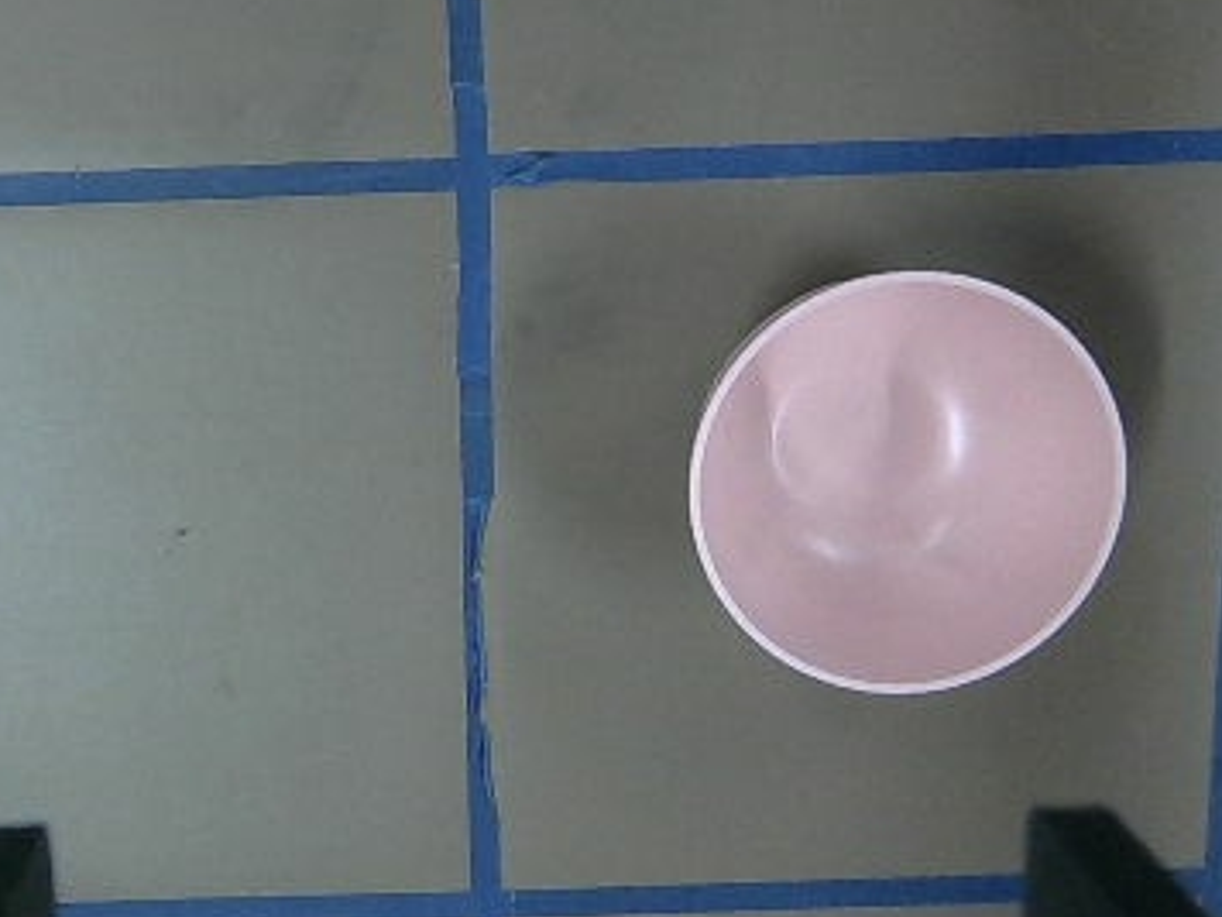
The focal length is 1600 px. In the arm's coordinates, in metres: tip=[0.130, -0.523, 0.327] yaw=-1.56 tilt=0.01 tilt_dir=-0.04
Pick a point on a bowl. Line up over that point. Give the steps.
Bowl: at (911, 461)
Going straight down, the gripper lands at: (461, 366)
Offset right in the image ~ 0.136 m
Offset up in the image ~ -0.031 m
Image right, in the arm's axes = (cos(yaw), sin(yaw)) = (cos(-1.56), sin(-1.56)) = (0.011, -1.000)
Image up, in the arm's axes = (-sin(yaw), cos(yaw)) = (1.000, 0.011)
Move = offset right * image right + offset up * image up = 0.136 * (0.011, -1.000) + (-0.031) * (1.000, 0.011) = (-0.030, -0.136) m
Target = tip + move = (0.130, -0.523) + (-0.030, -0.136) = (0.100, -0.659) m
Distance to move = sqrt((-0.030)**2 + (-0.136)**2) = 0.139 m
Lined up to begin with (within 0.02 m)? 0.139 >= 0.02, so no
